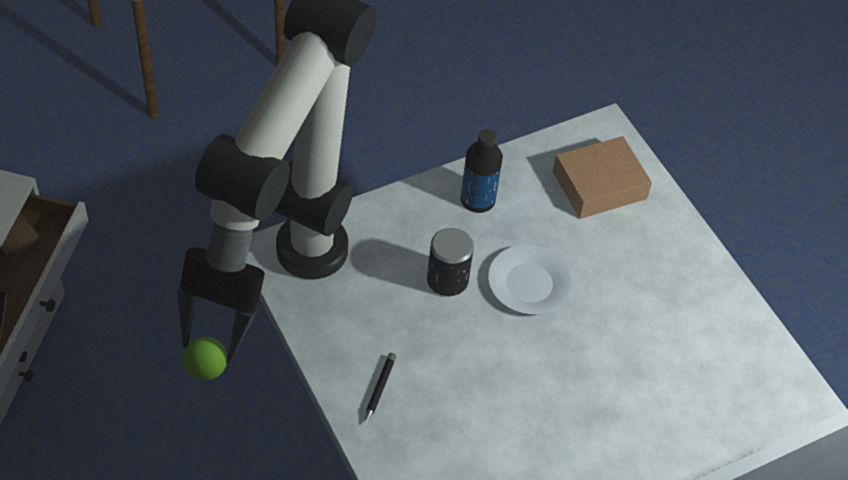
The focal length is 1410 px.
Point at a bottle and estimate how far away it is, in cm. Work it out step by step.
Pixel: (481, 173)
Opposite edges: (464, 168), (499, 173)
Span in pixels = √((499 - 464)² + (173 - 168)²) = 35 px
Real span ≈ 6.2 cm
Depth = focal length · real span / span in pixels = 1410 · 6.2 / 35 = 249.8 cm
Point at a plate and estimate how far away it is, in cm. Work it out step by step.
Pixel: (530, 279)
Opposite edges: (489, 279), (571, 279)
Span in pixels = 571 - 489 = 82 px
Real span ≈ 14.5 cm
Depth = focal length · real span / span in pixels = 1410 · 14.5 / 82 = 249.3 cm
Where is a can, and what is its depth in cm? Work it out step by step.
Pixel: (450, 262)
Opposite edges: (446, 296), (454, 228)
Span in pixels = √((454 - 446)² + (296 - 228)²) = 68 px
Real span ≈ 12.4 cm
Depth = focal length · real span / span in pixels = 1410 · 12.4 / 68 = 257.1 cm
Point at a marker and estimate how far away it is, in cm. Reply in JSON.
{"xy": [380, 385], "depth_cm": 233.2}
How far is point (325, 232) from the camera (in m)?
2.348
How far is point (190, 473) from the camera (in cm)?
313.9
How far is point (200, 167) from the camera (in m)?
2.063
